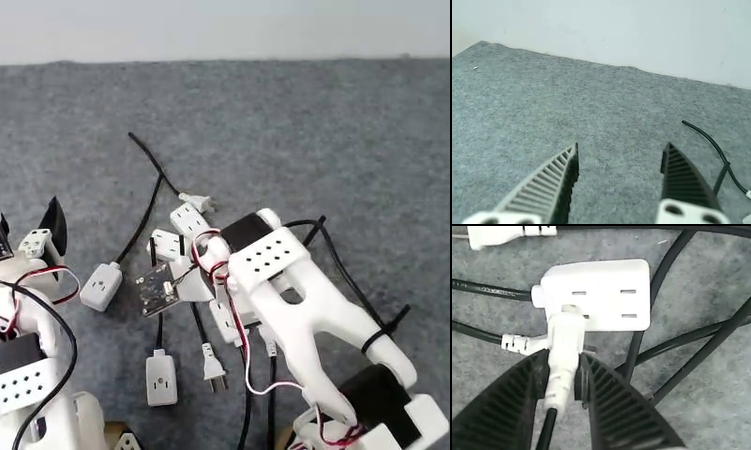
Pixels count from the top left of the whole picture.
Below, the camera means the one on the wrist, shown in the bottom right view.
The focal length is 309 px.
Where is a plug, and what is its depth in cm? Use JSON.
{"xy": [564, 346], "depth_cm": 12.9}
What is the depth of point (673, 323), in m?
0.17
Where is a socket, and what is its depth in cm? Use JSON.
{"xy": [596, 294], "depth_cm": 14.6}
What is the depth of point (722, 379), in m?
0.18
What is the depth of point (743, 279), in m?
0.15
